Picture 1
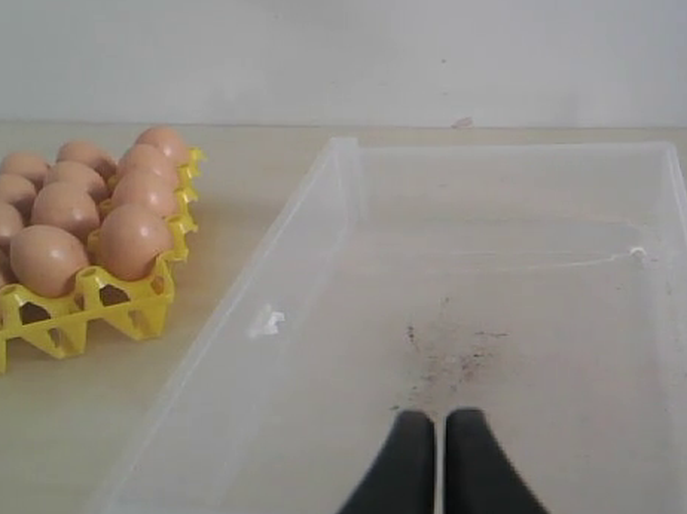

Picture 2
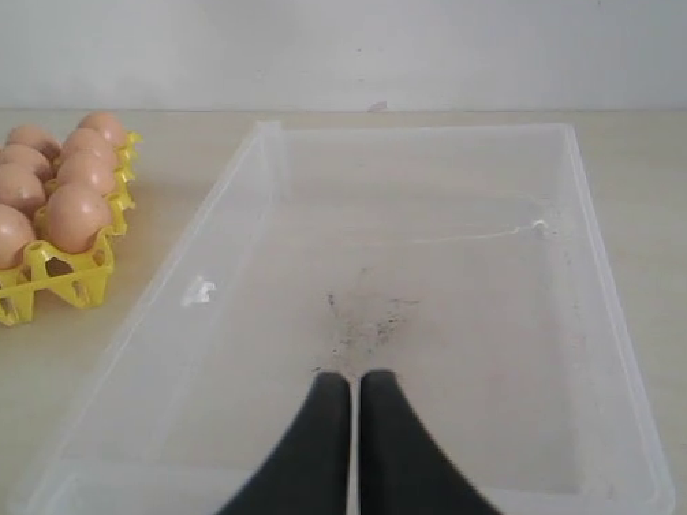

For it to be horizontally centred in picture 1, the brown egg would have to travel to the right.
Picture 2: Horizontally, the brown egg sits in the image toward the left.
